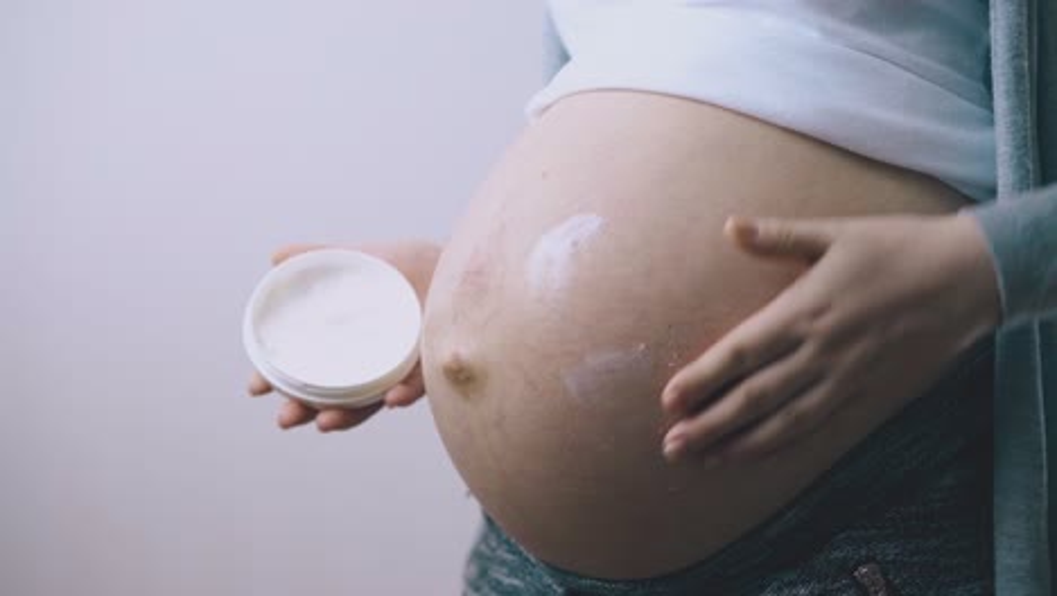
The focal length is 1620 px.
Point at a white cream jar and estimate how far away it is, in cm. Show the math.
Pixel: (333, 328)
Opposite edges: (242, 326), (418, 328)
Apparent span = √((418 − 242)² + (328 − 326)²) = 176 px
Actual span ≈ 8.4 cm
Depth = focal length × actual span ÷ apparent span = 1620 × 8.4 ÷ 176 = 77.3 cm
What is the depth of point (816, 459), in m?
0.610
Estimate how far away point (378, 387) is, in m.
0.754
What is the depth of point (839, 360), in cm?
55.9
